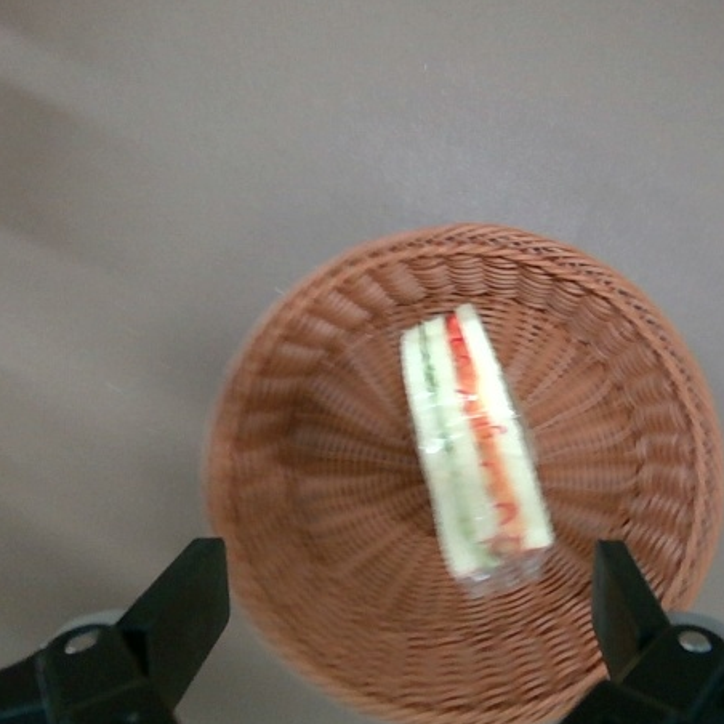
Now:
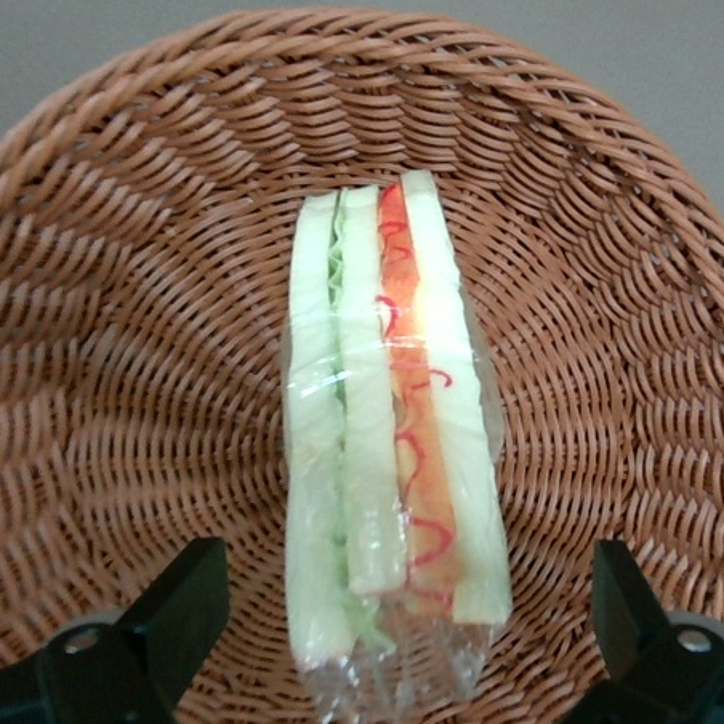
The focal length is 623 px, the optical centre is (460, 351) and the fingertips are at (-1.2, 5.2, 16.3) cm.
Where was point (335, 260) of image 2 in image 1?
[429, 371]
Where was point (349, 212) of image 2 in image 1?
[430, 338]
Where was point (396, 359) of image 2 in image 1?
[473, 424]
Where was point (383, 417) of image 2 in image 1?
[472, 457]
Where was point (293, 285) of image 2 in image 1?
[408, 389]
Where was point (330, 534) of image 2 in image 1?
[457, 517]
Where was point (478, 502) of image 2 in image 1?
[528, 490]
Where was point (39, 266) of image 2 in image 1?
[265, 401]
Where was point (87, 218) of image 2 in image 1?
[285, 368]
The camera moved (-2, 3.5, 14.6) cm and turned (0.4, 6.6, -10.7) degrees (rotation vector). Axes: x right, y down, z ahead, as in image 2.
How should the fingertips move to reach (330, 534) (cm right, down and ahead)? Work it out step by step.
Match in image 1: (457, 517)
Lens distortion: small, but the point shifts too little to triangulate reliably
Depth: about 14.3 cm
Right of the camera = (x - centre x) * depth / focal length = (330 - 460) * 14.3 / 623 = -3.0 cm
Down from the camera = (y - centre y) * depth / focal length = (534 - 351) * 14.3 / 623 = 4.2 cm
From the fingertips = (right, down, depth) - fingertips = (-3.0, 4.2, 14.3) - (-1.2, 5.2, 16.3) = (-1.8, -1.0, -2.0) cm
Would the fingertips close on that exact spot? maybe
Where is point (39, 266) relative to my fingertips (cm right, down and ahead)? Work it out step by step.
Match in image 1: (265, 401)
Lens distortion: small
Corrected for the turn = (265, 401) rotated by (-0.4, -6.6, 10.7) degrees = (176, 362)
Shift in x = 176 - 39 = 137 px
Pixels from centre = 176 - 460 = -284 px
Depth = (focal length * move right - pixels from centre * move ahead) / shift = (623 * (-2) - (-284) * 14.6) / 137 = (-1246 - (-4146.4)) / 137 = 2900.4 / 137 = 21.2 cm
Right of the camera: about -14.5 cm
Down from the camera: about -2.9 cm
From the fingertips = (right, down, depth) - fingertips = (-14.5, -2.9, 21.2) - (-1.2, 5.2, 16.3) = (-13.3, -8.1, 4.9) cm
Would the fingertips close on that exact spot? no
